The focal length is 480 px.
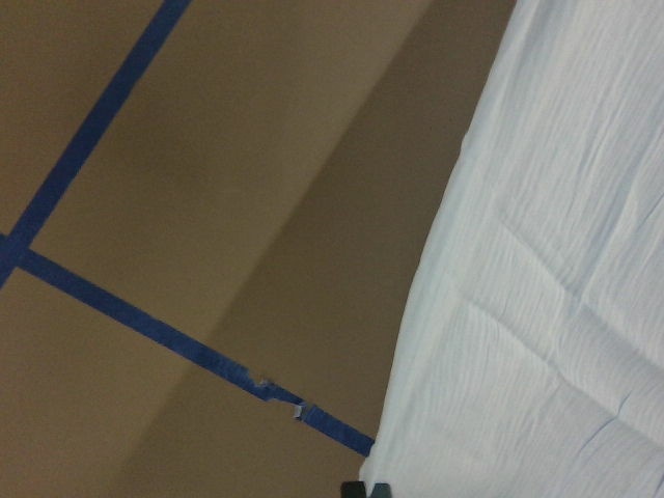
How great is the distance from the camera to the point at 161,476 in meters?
0.225

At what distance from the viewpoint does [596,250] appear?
25.2 cm

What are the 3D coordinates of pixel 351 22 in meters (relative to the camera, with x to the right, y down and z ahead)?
(0.009, -0.110, 0.230)

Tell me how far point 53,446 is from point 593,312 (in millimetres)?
271

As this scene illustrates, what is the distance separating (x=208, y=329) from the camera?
0.744 feet

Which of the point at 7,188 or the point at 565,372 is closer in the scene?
the point at 7,188

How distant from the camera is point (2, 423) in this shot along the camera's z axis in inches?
8.36

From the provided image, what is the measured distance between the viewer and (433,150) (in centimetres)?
23.8

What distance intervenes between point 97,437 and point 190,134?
0.145 m

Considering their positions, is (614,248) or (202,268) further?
(614,248)

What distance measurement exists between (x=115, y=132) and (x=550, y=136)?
208mm

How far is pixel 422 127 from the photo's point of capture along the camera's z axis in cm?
23.8

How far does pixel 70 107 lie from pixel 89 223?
51 mm

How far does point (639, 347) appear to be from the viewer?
0.843ft

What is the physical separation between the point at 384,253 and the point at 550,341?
99 mm

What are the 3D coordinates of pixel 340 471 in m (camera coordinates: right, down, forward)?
(0.004, 0.109, 0.240)

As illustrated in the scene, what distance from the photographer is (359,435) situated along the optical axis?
239mm

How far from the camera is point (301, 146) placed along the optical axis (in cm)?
22.9

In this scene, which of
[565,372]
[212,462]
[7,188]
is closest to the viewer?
[7,188]

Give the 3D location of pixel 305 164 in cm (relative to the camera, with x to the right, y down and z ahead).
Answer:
(-1.3, -4.2, 23.0)

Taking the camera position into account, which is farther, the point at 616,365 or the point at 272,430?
the point at 616,365

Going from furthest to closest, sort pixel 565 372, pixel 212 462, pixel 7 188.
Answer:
1. pixel 565 372
2. pixel 212 462
3. pixel 7 188

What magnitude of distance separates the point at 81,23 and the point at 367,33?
0.129 meters
